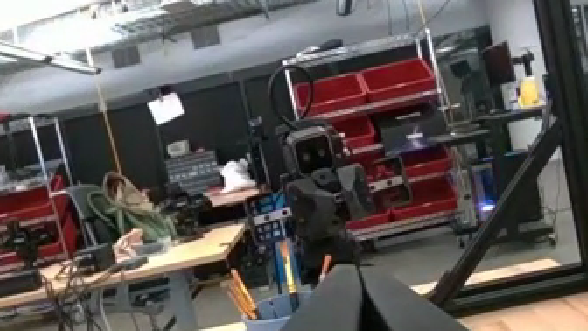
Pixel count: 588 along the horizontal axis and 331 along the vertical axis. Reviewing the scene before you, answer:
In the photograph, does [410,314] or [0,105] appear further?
[0,105]

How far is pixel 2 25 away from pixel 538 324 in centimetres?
479.7

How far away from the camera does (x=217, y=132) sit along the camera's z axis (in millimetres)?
5000

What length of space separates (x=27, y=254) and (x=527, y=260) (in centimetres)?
297.6

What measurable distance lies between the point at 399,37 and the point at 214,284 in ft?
8.67

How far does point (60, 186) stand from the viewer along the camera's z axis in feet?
16.21

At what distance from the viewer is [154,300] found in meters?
3.01

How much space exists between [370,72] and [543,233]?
6.052ft

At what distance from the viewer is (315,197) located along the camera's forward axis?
1.875ft

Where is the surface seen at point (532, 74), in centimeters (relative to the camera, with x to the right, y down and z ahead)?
(175.5, -66.5, 414.1)

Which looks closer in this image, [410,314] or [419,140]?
[410,314]

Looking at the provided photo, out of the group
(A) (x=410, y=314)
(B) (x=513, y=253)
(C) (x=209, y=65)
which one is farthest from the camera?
(C) (x=209, y=65)

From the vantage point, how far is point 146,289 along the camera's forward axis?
3038 mm

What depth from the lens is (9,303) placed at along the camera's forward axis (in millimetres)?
2104

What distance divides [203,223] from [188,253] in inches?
45.61

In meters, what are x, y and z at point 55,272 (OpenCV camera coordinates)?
(-0.965, 0.433, 2.290)

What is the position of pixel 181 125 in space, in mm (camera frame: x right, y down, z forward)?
(-983, -346, 5015)

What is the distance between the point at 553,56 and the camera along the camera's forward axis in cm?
73.0

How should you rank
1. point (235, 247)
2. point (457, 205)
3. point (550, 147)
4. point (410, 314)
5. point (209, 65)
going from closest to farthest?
point (410, 314), point (550, 147), point (235, 247), point (457, 205), point (209, 65)

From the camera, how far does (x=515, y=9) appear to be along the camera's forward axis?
4907mm

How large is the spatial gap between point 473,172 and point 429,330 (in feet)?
14.34

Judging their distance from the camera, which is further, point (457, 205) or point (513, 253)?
point (457, 205)

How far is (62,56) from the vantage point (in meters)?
4.84
